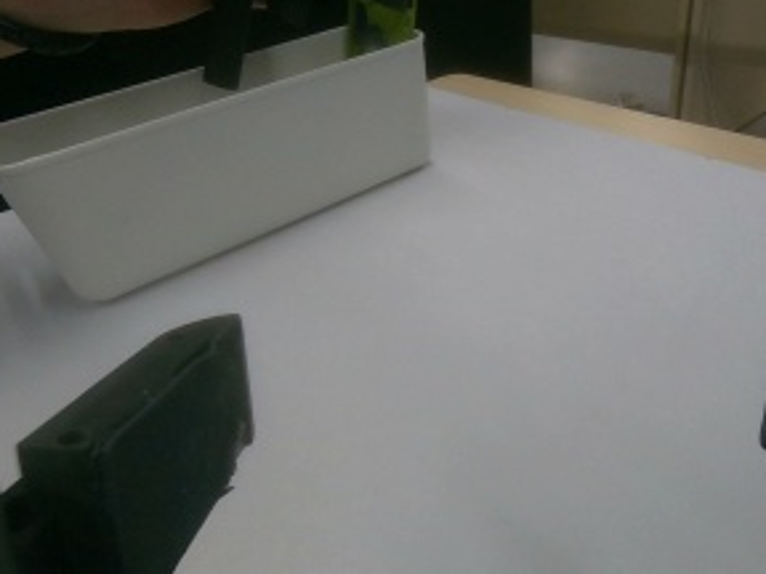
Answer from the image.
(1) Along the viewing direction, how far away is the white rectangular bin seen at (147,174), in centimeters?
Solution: Somewhere near 32.2 centimeters.
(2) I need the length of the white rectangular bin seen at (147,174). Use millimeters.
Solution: I'd guess 254 millimeters.
